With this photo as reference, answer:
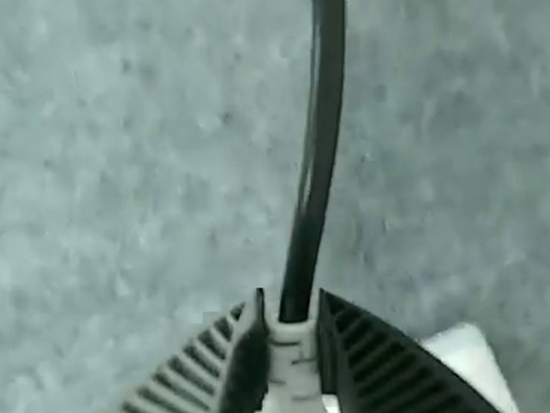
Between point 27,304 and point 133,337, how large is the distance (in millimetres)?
30

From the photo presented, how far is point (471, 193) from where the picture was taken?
0.178 metres

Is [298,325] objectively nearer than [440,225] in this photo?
Yes

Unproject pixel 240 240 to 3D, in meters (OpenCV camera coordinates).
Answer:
(-0.009, 0.009, 0.186)

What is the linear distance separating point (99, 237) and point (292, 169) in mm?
56

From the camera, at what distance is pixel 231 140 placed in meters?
0.183

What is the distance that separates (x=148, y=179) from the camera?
187 millimetres

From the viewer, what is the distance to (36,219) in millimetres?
191

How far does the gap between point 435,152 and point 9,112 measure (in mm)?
115

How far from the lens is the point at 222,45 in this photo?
0.180 metres

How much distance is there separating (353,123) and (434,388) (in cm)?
9.5

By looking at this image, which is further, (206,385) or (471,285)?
(471,285)

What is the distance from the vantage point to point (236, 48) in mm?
180

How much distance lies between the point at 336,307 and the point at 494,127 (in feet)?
0.258

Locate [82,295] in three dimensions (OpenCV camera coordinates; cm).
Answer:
(-5.3, 2.5, 19.2)

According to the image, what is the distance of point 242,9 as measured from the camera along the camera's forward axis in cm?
17.8

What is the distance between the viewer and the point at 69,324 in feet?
0.634

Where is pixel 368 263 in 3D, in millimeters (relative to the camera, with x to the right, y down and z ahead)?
(26, 16, 183)

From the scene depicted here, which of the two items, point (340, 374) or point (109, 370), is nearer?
point (340, 374)

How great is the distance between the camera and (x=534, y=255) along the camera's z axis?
0.584ft
